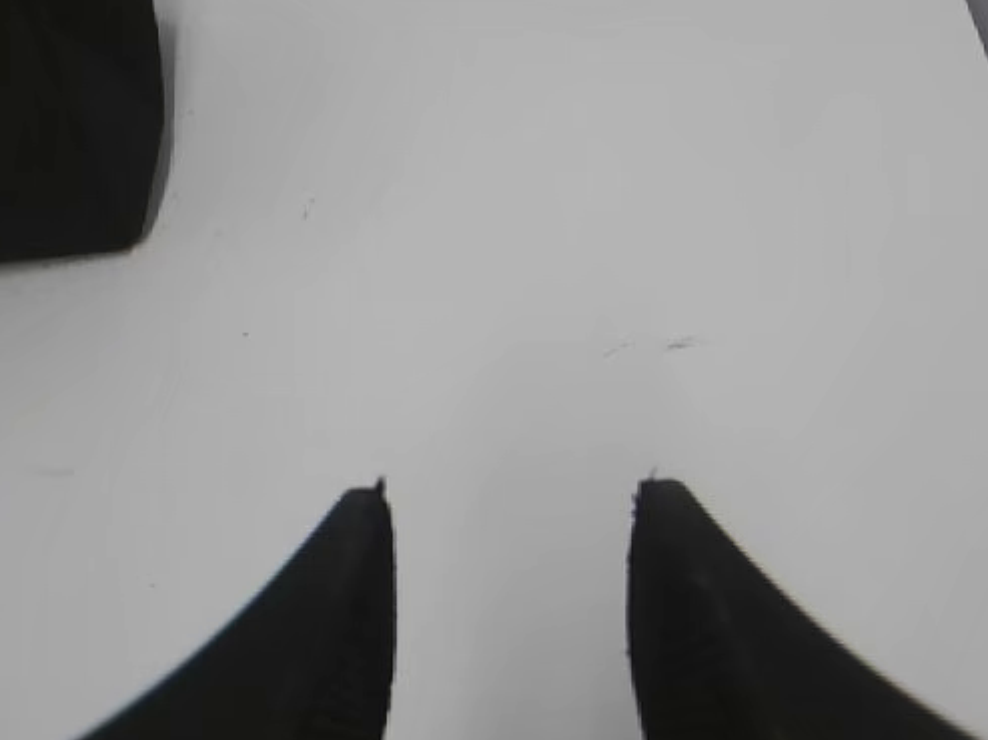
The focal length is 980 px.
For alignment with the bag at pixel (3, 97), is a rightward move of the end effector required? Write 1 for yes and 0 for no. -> 0
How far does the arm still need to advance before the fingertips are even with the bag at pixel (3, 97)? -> 25.1 centimetres.
